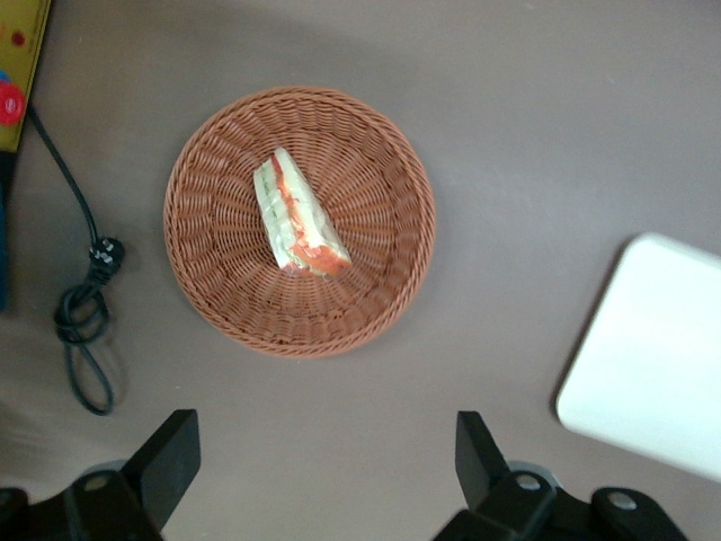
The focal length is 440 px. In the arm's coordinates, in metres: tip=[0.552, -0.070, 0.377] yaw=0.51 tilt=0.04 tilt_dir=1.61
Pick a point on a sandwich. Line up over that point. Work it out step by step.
Sandwich: at (296, 214)
Going straight down, the gripper lands at: (346, 280)
Offset right in the image: about -0.045 m
Offset up in the image: about 0.077 m
Image right, in the arm's axes = (cos(yaw), sin(yaw)) = (cos(0.51), sin(0.51)) = (0.873, 0.488)
Image up, in the arm's axes = (-sin(yaw), cos(yaw)) = (-0.488, 0.873)
Move = offset right * image right + offset up * image up = -0.045 * (0.873, 0.488) + 0.077 * (-0.488, 0.873) = (-0.077, 0.045) m
Goal = tip + move = (0.552, -0.070) + (-0.077, 0.045) = (0.475, -0.025) m
Distance to move = sqrt((-0.077)^2 + 0.045^2) = 0.089 m
Lined up already (within 0.02 m)? 0.089 >= 0.02, so no
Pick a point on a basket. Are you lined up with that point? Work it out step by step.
Basket: at (214, 282)
Going straight down, the gripper lands at: (346, 280)
Offset right in the image: about -0.153 m
Offset up in the image: about 0.002 m
Image right, in the arm's axes = (cos(yaw), sin(yaw)) = (cos(0.51), sin(0.51)) = (0.873, 0.488)
Image up, in the arm's axes = (-sin(yaw), cos(yaw)) = (-0.488, 0.873)
Move = offset right * image right + offset up * image up = -0.153 * (0.873, 0.488) + 0.002 * (-0.488, 0.873) = (-0.135, -0.073) m
Goal = tip + move = (0.552, -0.070) + (-0.135, -0.073) = (0.417, -0.143) m
Distance to move = sqrt((-0.135)^2 + (-0.073)^2) = 0.153 m
Lined up (within 0.02 m)? 0.153 >= 0.02, so no
